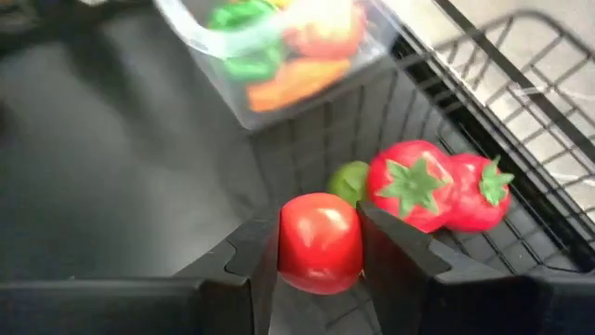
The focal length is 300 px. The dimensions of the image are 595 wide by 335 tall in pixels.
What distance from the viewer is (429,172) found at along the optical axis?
0.209 metres

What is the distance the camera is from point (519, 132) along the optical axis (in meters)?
0.323

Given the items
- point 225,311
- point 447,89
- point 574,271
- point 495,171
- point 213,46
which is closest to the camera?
point 225,311

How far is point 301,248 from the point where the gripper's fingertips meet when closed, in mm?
20

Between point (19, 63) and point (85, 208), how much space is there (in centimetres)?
22.2

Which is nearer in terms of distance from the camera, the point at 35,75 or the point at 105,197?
the point at 105,197

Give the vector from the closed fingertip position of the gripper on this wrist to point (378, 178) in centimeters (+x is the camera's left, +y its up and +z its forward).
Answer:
(-5.0, 1.0, 11.3)

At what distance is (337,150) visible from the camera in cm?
32.9

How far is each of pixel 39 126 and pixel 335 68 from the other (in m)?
0.332

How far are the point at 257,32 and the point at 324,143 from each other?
0.524 ft

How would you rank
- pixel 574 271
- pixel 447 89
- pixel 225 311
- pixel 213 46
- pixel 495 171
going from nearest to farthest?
pixel 225 311, pixel 213 46, pixel 495 171, pixel 574 271, pixel 447 89

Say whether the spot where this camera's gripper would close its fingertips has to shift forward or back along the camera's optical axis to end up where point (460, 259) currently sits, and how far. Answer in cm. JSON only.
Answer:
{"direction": "back", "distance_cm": 4.4}

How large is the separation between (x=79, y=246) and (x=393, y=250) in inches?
12.36

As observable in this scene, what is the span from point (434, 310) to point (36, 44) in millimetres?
511

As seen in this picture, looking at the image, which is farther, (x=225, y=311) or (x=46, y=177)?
(x=46, y=177)

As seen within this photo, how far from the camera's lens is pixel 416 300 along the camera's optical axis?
0.064 m

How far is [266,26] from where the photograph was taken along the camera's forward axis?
0.647 feet

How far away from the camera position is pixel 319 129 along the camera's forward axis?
0.339m

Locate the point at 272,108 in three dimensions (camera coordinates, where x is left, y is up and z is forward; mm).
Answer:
(25, 61, 321)

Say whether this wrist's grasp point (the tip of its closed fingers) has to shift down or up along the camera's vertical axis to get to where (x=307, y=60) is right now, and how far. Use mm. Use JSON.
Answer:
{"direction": "up", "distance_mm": 117}

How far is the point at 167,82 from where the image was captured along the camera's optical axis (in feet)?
1.179

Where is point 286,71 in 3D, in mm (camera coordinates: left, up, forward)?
(9, 88, 282)

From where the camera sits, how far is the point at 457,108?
13.68 inches

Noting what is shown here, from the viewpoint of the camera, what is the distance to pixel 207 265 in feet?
0.207

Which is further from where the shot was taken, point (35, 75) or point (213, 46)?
point (35, 75)

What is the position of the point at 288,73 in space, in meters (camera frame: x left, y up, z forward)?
(0.007, 0.087, 0.286)

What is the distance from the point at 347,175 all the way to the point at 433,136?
139 mm
